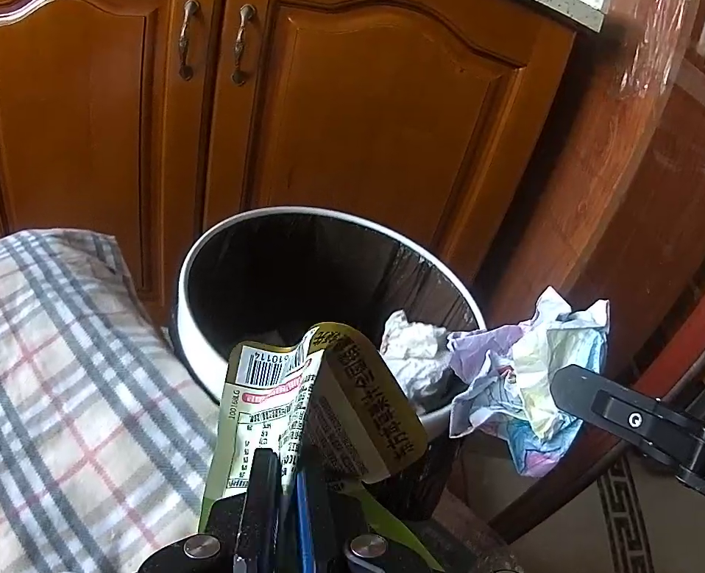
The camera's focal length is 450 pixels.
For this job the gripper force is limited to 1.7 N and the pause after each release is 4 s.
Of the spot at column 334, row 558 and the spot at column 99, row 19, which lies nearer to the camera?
the spot at column 334, row 558

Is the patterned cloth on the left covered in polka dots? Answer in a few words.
No, it is plaid.

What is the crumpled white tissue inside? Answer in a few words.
The trash bin

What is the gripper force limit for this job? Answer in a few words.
1.7 N

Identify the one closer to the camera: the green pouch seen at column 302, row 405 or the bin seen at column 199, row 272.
the green pouch

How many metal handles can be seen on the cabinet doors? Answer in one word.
Two

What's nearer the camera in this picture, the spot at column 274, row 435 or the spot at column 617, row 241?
the spot at column 274, row 435

